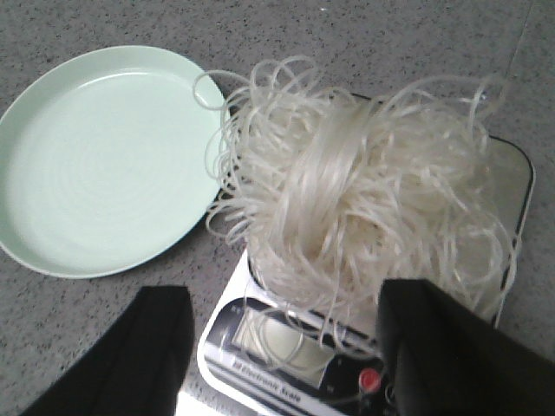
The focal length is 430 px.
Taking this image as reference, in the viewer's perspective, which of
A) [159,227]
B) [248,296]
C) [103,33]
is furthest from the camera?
[103,33]

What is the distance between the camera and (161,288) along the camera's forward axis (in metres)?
0.104

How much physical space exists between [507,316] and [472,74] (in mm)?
180

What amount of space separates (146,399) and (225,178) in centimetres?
21.8

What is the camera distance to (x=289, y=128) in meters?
0.214

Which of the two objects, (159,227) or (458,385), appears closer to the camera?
(458,385)

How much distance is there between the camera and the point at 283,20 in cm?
36.6

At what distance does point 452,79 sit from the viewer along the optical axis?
327 millimetres

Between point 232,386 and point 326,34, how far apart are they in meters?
0.275

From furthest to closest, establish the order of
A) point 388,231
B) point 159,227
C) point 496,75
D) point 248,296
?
point 496,75
point 159,227
point 248,296
point 388,231

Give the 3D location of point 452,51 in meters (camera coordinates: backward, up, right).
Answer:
(-0.337, 0.115, 0.139)

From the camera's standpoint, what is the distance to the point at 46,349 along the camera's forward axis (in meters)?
0.274

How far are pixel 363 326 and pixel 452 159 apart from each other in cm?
9.9

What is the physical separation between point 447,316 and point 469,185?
15.8 centimetres

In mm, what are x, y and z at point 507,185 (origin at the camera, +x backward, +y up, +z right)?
(-250, 8, 135)

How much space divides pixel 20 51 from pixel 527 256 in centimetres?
43.1

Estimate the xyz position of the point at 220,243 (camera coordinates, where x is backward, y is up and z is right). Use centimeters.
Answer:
(-29.1, -3.1, -3.7)

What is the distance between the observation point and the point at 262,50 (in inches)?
13.96

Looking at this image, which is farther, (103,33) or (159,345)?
(103,33)

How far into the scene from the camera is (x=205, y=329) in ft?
0.884

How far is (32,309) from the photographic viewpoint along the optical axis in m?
0.285

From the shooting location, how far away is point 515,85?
320 mm

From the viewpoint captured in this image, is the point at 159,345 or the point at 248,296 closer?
the point at 159,345
